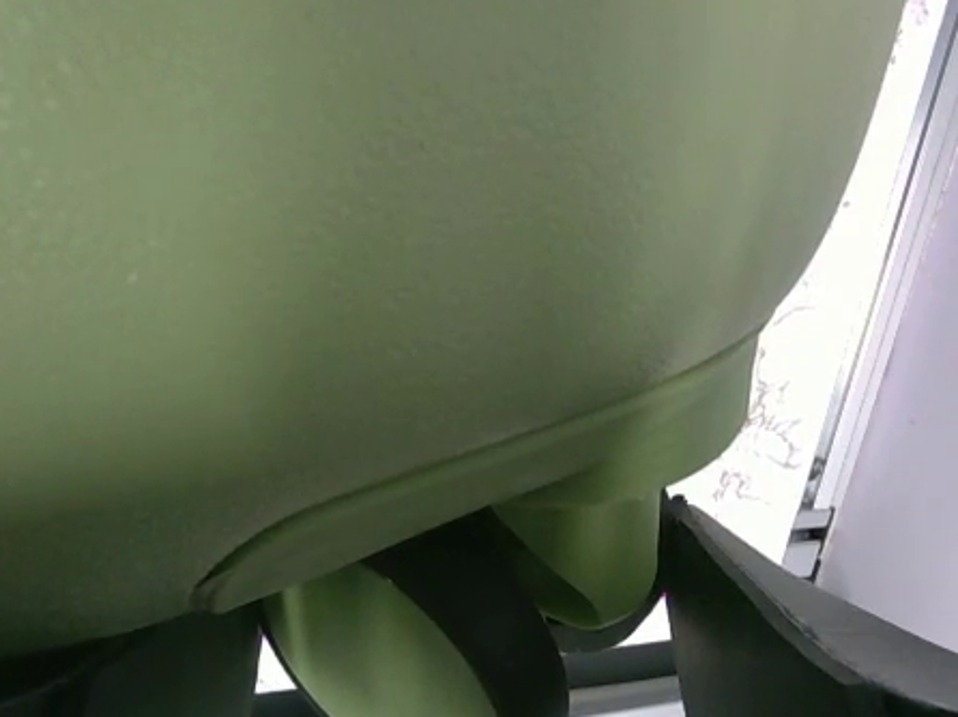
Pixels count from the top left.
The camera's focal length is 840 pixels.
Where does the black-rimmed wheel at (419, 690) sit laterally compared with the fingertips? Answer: 0.7cm left.
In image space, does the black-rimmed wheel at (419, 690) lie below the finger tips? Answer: Yes.
